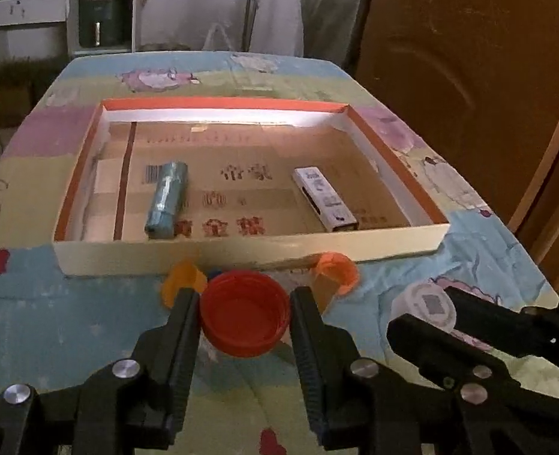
**Quick one: depth of point (164,83), in metres? No need to be exact.**
0.50m

**Is the separation between point (283,255) and the camera under 0.47m?**
yep

**distance from camera to point (279,5), in metres? No need to be exact.**
1.32m

